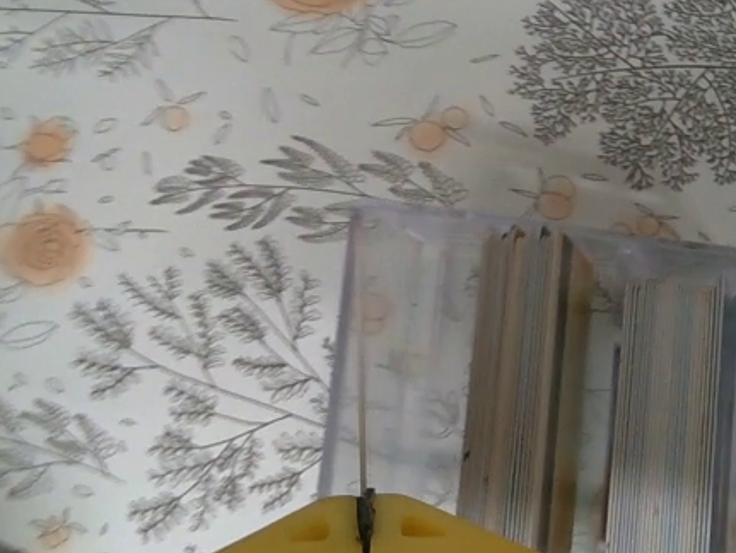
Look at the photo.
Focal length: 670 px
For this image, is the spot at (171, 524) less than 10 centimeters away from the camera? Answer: no
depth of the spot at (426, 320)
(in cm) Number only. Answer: 21.8
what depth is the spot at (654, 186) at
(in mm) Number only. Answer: 217
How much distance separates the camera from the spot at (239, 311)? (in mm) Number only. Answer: 224
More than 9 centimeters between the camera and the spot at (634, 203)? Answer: yes
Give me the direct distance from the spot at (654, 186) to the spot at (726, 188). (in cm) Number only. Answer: 2.2
